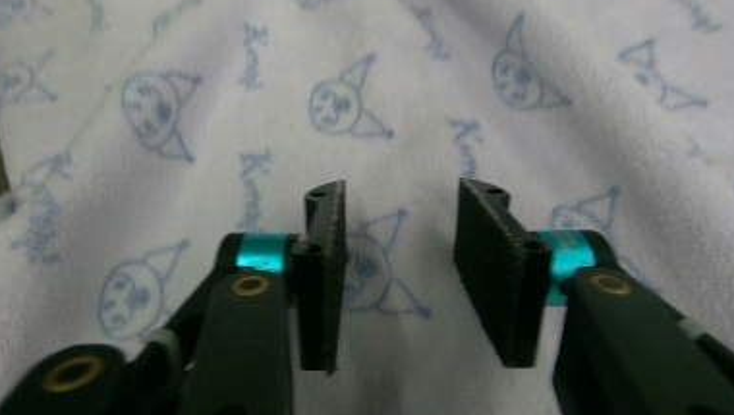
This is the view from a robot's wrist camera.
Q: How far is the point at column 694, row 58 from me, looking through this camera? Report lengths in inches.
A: 5.1 inches.
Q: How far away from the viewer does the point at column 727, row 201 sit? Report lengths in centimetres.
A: 11.0 centimetres.
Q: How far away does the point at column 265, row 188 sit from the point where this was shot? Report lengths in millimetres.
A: 113 millimetres.
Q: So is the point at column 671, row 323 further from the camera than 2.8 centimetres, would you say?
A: Yes.
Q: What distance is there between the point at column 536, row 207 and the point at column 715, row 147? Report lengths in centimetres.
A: 6.0 centimetres.
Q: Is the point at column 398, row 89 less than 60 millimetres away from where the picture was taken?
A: No.
